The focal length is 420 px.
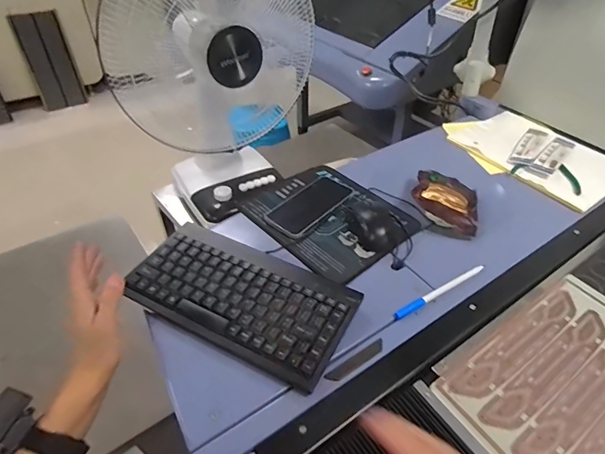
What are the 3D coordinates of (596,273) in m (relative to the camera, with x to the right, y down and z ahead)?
(0.441, 0.070, 0.597)

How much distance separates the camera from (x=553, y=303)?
1.831 ft

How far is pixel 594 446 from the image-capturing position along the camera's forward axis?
0.422 metres

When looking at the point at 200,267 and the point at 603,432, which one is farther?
the point at 200,267

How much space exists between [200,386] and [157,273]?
168 mm

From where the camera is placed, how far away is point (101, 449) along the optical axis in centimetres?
69.4

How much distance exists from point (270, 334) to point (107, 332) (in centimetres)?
17.7

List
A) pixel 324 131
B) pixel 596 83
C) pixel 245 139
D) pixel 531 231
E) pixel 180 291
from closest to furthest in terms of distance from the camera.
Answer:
pixel 180 291, pixel 531 231, pixel 596 83, pixel 245 139, pixel 324 131

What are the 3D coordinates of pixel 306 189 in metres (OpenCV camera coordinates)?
(0.009, -0.067, 0.733)

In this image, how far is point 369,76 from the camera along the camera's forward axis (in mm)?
1560

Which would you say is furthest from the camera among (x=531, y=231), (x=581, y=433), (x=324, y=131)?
(x=324, y=131)

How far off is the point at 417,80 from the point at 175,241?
48.90 inches

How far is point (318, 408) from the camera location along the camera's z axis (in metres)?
0.458

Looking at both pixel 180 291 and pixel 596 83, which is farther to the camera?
pixel 596 83

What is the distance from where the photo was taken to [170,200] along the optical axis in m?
1.173

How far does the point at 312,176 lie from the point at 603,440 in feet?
1.836

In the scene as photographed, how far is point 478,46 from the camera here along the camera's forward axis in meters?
0.942

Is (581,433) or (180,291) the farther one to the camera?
(180,291)

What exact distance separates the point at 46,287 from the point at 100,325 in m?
0.532

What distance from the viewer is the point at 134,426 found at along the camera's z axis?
0.714 metres

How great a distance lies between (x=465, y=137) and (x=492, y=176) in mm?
124

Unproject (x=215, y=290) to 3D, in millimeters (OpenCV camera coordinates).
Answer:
(-111, 81, 548)

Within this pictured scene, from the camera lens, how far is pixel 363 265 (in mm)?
614
